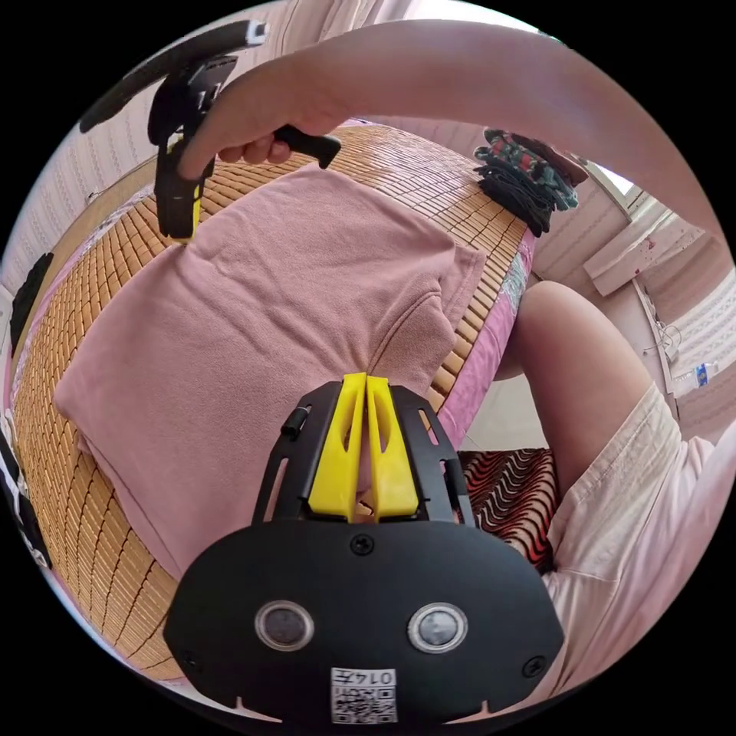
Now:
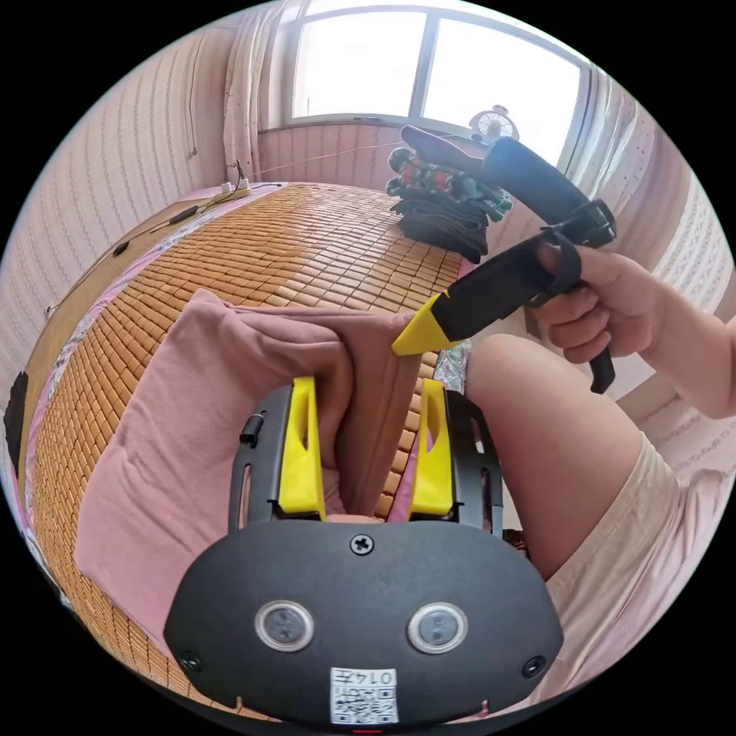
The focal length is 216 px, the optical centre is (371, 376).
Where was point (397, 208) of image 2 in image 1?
[480, 170]
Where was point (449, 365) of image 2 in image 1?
[512, 284]
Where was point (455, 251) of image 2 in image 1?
[523, 220]
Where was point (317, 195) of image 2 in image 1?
[402, 139]
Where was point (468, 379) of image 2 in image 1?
[521, 306]
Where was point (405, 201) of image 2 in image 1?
[490, 167]
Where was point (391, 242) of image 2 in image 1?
[472, 192]
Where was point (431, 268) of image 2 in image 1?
[500, 225]
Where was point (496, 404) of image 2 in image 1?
[543, 321]
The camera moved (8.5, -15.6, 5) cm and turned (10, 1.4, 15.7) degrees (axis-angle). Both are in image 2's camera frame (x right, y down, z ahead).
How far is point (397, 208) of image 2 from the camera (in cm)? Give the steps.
Same point in image 1: (480, 170)
Lens distortion: too large to triangulate
Estimated depth ≈ 52.8 cm
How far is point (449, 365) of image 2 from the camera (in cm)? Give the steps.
Same point in image 1: (512, 284)
Lens distortion: too large to triangulate
Estimated depth ≈ 32.1 cm
